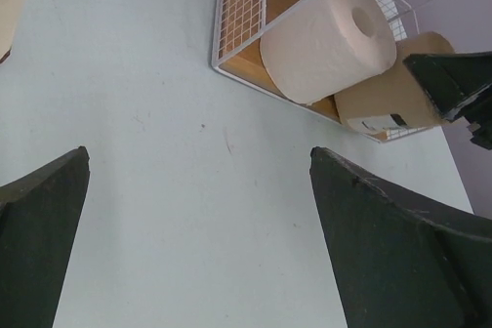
Question: If the gripper shifted slightly right, as seen from its camera, would its distance to the bare white roll at <334, 44> become larger or smaller?
Answer: smaller

Question: Suppose a check flags an error unless the tan roll at <387, 102> sits right of the gripper from the camera's view. Would the check pass?
Answer: yes

